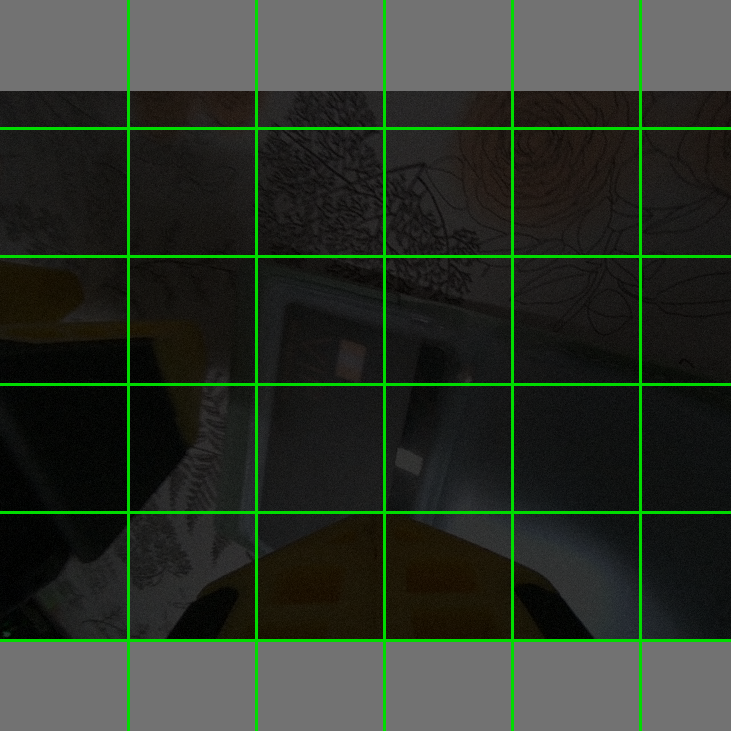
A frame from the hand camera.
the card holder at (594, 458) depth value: 0.102 meters.
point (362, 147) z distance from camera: 0.125 meters.
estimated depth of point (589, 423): 0.102 meters.
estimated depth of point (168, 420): 0.119 meters.
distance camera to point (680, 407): 0.092 meters.
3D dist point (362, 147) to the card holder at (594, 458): 0.101 meters.
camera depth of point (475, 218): 0.110 meters.
